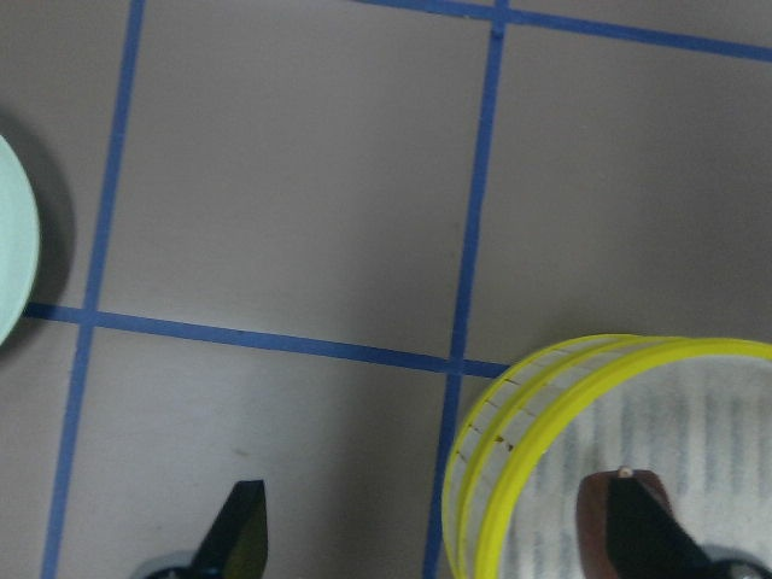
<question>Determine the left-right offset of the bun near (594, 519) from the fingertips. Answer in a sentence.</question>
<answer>Measured left/right from the fingertips, the bun near (594, 519) sits 8 centimeters right.</answer>
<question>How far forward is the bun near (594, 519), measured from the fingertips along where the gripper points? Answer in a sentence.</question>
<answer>Depth-wise, along the approach, the bun near (594, 519) lies in front of the fingers by 8 centimeters.</answer>
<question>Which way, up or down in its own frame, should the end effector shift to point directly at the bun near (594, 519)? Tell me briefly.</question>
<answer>Shift down.</answer>
